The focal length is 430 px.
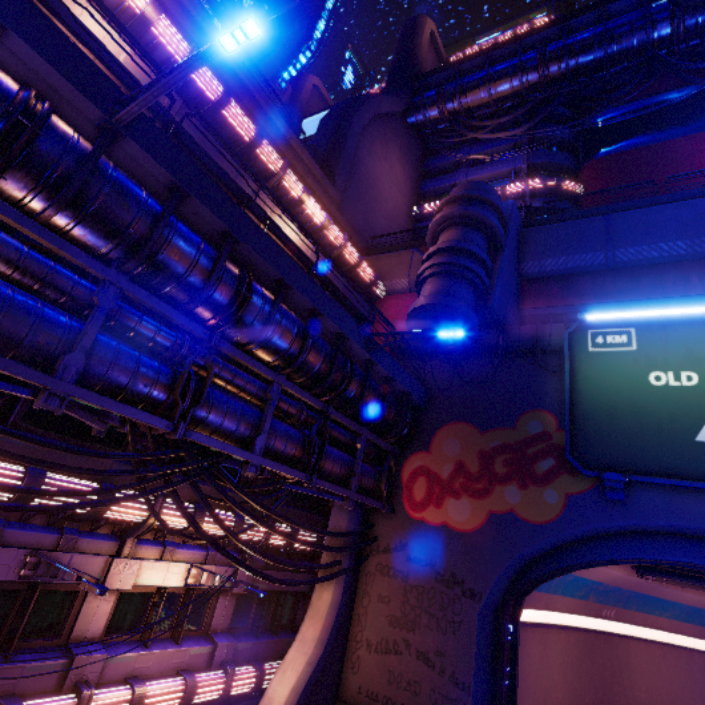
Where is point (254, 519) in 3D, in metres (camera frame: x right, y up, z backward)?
(-2.63, -4.42, -11.62)

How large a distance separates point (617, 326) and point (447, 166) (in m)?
28.8

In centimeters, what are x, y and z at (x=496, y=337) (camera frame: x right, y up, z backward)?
(600, 69, -1786)

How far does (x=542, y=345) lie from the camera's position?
16.9 m

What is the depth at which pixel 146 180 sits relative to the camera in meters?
8.44

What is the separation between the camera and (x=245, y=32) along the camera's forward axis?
573 centimetres

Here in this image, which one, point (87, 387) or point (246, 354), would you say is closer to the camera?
point (87, 387)

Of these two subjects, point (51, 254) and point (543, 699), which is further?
point (543, 699)

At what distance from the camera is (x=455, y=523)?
16.0 meters

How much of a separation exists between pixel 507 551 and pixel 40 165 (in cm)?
1628

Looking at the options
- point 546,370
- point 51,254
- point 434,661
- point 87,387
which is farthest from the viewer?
point 546,370

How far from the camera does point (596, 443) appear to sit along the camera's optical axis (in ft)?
46.8

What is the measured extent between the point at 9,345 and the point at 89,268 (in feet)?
5.83

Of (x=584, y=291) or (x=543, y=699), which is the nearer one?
(x=584, y=291)

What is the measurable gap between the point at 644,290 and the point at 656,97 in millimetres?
24311

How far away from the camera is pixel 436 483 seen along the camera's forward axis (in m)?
17.0

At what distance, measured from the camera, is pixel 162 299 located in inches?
364

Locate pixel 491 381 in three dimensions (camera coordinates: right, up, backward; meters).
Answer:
(5.66, -1.11, -17.59)

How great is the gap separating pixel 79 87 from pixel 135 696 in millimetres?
14604

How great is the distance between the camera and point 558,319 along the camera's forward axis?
772 inches

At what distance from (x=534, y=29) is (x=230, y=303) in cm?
3668

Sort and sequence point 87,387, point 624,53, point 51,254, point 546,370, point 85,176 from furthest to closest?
point 624,53 → point 546,370 → point 51,254 → point 87,387 → point 85,176

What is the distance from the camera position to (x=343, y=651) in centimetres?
1593
